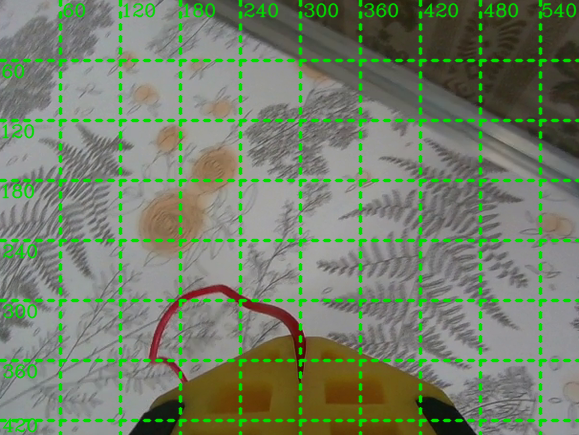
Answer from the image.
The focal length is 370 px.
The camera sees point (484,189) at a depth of 7.9 in.
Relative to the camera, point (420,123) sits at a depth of 8.6 in.
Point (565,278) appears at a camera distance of 7.2 in.
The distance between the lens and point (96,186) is 9.4 in.
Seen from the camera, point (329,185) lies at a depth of 8.5 in.
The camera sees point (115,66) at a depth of 10.5 in.
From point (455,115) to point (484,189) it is 3.5 in.
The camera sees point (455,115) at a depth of 10.5 in.
